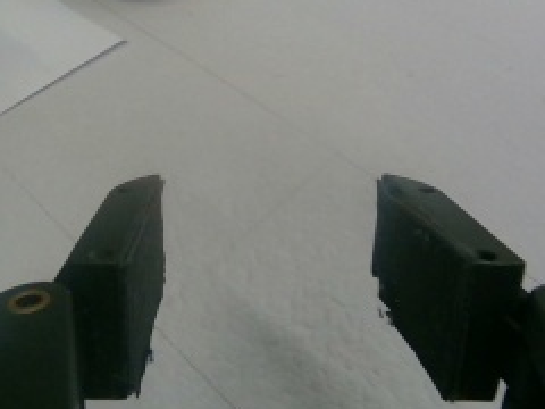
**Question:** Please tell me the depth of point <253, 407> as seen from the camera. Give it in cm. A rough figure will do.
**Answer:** 13 cm

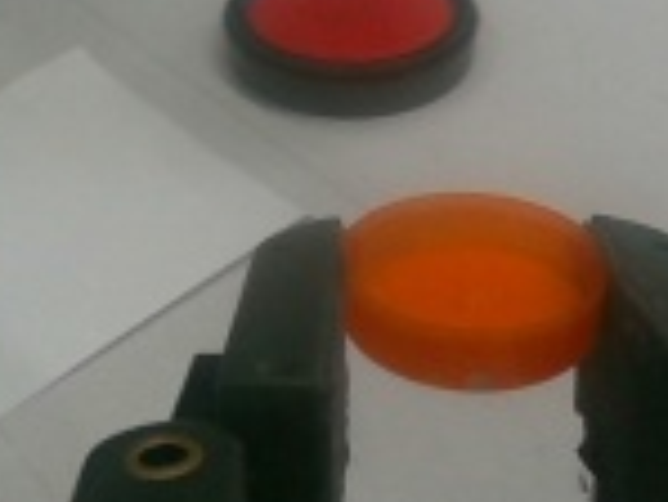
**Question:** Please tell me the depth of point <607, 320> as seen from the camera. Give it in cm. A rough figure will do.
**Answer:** 8 cm

